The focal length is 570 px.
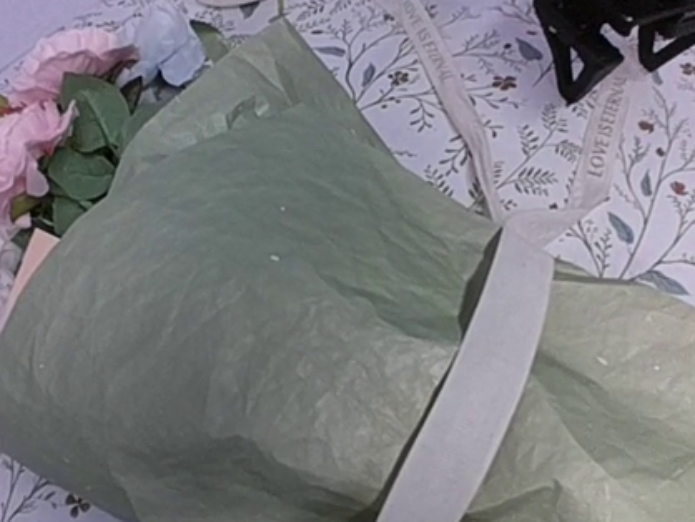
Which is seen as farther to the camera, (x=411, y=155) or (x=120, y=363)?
(x=411, y=155)

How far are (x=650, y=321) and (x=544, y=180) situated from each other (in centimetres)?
14.9

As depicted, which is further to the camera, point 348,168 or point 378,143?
point 378,143

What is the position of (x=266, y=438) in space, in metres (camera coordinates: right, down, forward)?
(-0.024, 0.054, 0.165)

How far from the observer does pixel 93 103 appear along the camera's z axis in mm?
261

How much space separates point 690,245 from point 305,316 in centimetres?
23.4

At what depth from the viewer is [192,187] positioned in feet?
0.690

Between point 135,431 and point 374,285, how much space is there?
0.094 meters

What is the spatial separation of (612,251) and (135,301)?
0.789 feet

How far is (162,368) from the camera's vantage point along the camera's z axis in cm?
17.4

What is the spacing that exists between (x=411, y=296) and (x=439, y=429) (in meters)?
0.048

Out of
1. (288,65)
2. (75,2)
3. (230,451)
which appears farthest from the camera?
(75,2)

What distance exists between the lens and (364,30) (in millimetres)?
433

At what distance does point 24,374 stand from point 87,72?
0.163 meters

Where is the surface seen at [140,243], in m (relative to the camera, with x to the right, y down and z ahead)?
(-0.073, -0.006, 0.192)

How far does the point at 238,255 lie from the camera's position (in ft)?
0.621

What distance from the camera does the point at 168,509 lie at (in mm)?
173

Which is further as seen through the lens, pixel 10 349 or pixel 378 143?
pixel 378 143

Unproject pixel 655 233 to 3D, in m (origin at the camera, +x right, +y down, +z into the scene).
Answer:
(0.175, -0.016, 0.289)

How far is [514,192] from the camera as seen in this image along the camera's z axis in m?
0.317

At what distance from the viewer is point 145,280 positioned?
0.608 feet

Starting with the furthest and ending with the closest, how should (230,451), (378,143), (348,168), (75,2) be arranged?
1. (75,2)
2. (378,143)
3. (348,168)
4. (230,451)

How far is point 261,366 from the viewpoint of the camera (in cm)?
17.3
